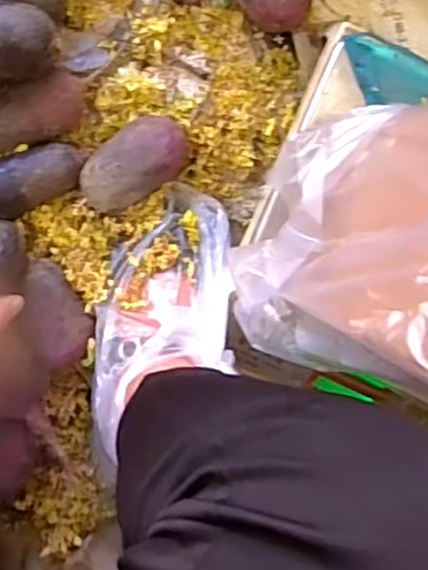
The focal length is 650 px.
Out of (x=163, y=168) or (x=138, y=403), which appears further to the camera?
(x=163, y=168)

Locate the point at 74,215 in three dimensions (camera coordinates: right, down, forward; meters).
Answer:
(-0.128, -0.064, 0.586)

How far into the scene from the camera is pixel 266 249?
1.560 ft

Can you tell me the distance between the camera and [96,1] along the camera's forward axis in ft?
1.922

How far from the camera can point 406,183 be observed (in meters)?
0.381

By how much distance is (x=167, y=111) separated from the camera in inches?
23.83

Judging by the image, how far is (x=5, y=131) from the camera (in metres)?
0.542

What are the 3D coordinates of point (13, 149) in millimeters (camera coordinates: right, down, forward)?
(-178, -119, 554)

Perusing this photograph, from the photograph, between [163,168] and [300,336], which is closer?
[300,336]

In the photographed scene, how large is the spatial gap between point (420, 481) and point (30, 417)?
0.394 metres

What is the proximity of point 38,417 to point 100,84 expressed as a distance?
30.1 cm

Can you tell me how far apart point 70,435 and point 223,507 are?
0.411 metres

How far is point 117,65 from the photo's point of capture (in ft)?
1.948

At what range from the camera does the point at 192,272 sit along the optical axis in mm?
587

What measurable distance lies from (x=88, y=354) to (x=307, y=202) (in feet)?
0.846

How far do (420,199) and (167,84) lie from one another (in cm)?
32.4

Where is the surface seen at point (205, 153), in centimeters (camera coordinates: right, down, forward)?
(-0.8, -12.6, 61.3)

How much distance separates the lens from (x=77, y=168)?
564mm

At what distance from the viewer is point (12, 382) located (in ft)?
1.847

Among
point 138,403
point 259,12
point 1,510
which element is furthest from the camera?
point 1,510

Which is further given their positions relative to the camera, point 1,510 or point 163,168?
point 1,510

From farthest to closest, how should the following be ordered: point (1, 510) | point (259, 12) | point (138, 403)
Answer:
point (1, 510), point (259, 12), point (138, 403)

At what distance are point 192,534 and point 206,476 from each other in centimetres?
2.2
